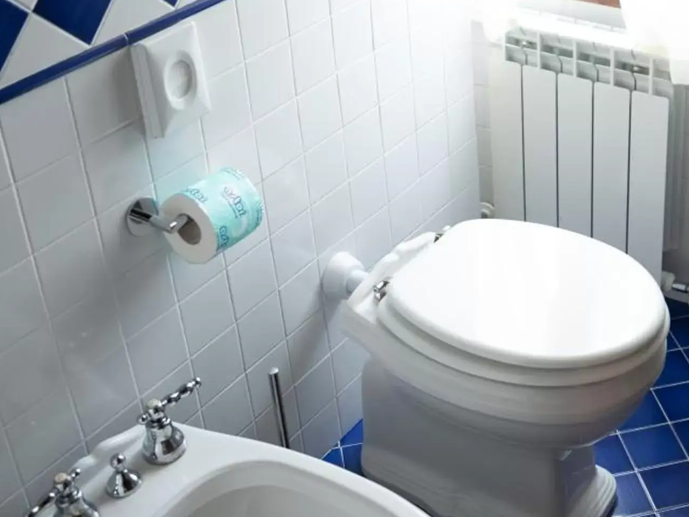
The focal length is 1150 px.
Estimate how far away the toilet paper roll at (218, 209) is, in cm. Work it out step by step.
Edge pixels: (168, 242), (257, 188)
True size ~ 15.6 cm
Size in the image = sqrt((257 - 168)**2 + (242 - 188)**2) = 104 px
Depth = focal length * true size / size in the image = 1150 * 15.6 / 104 = 172.5 cm
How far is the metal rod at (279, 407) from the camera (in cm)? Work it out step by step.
Edge pixels: (272, 367), (286, 448)
True size ~ 15.1 cm
Size in the image = sqrt((286 - 272)**2 + (448 - 367)**2) = 82 px
Depth = focal length * true size / size in the image = 1150 * 15.1 / 82 = 211.8 cm
